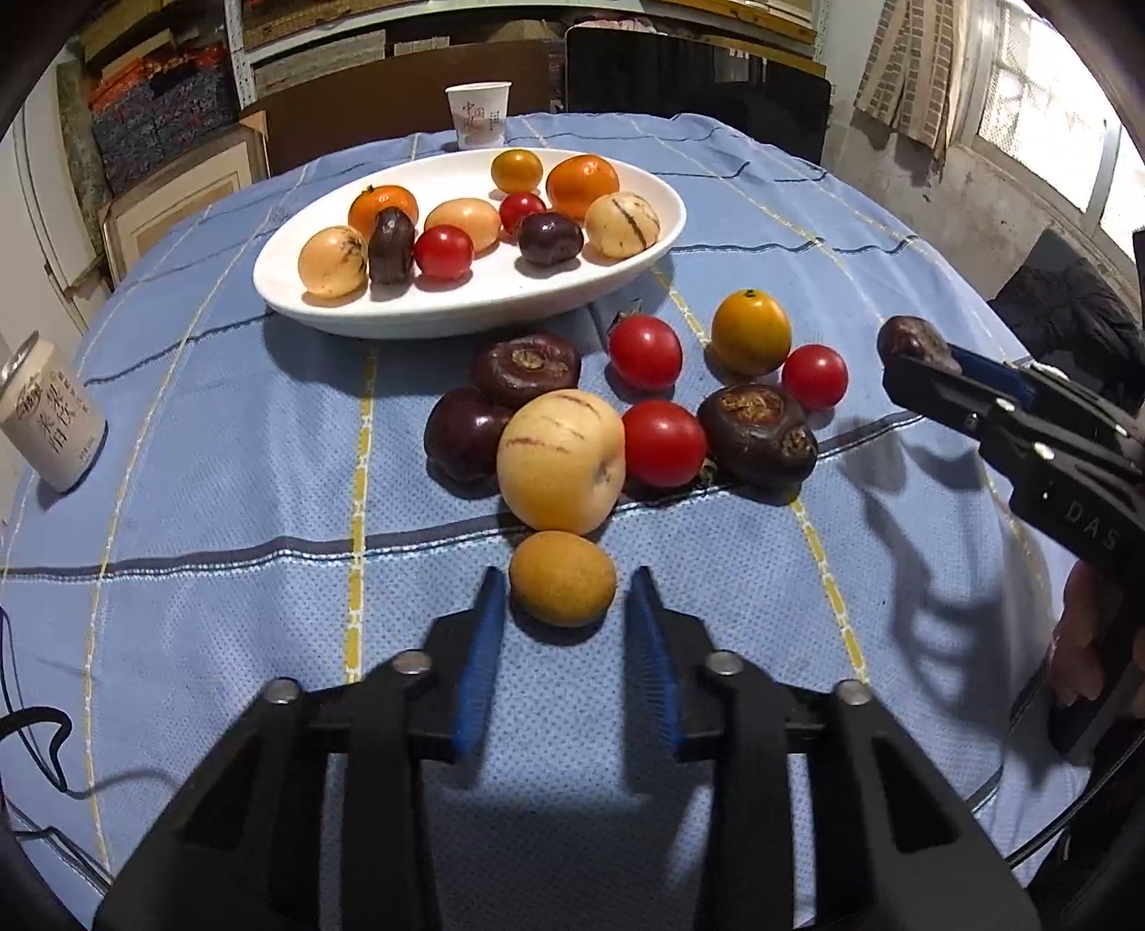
[request] In OpenGL-style texture coordinates with v = 0 at the bottom of the image, which has the greater v, the pale striped melon at <560, 462> or the paper cup at <476, 115>?
[reply] the paper cup
[request] If the paper cup at <476, 115> and the yellow tomato at <751, 331> were packed into a tray keeping their left-to-right order from the photo, which end would the paper cup at <476, 115> go in, right or left?
[reply] left
[request] To tow the paper cup at <476, 115> farther from the yellow tomato at <751, 331>, which way should the robot drag it, right or left?
[reply] left
